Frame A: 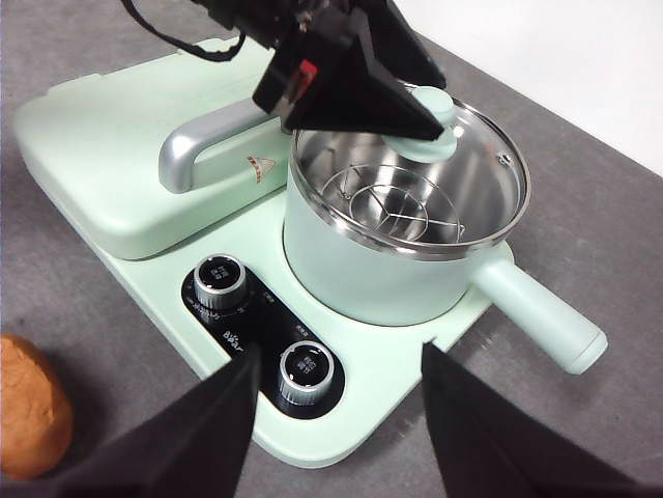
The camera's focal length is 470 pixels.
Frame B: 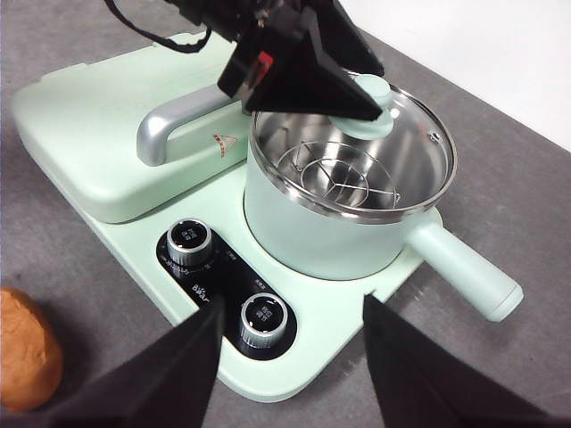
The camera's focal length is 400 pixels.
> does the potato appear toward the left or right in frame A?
left
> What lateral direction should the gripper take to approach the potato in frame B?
left
